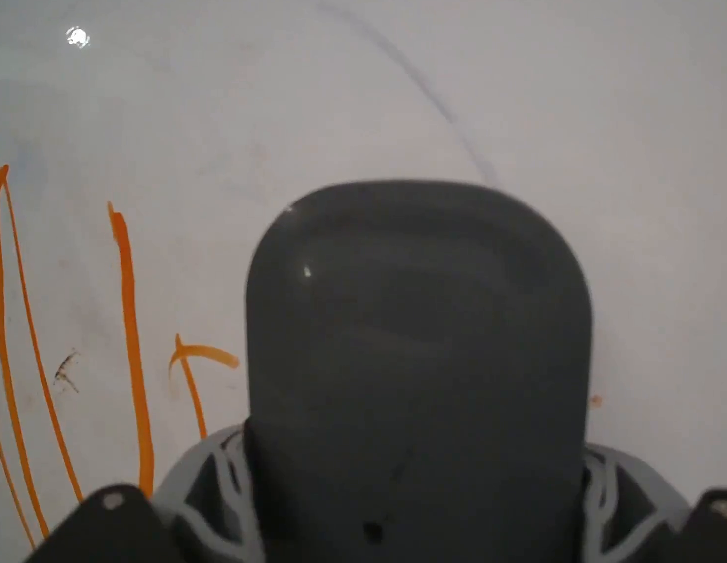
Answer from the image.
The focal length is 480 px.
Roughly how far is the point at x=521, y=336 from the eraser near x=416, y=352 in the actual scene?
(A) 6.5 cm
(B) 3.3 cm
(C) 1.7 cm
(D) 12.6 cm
(C)
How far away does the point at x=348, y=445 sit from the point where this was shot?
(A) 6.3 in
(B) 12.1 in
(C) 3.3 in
(C)
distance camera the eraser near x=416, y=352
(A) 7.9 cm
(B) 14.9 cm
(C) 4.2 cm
(A)
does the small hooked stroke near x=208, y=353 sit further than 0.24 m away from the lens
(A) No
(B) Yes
(A)
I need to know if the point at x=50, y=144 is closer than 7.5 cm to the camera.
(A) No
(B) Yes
(A)
